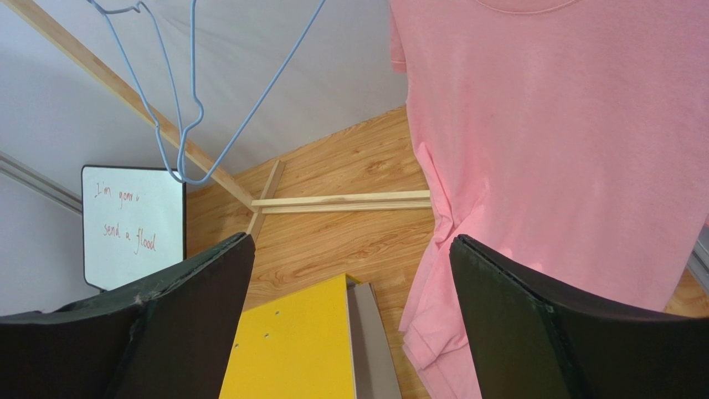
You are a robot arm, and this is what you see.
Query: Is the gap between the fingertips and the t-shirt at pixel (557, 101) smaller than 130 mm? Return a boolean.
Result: false
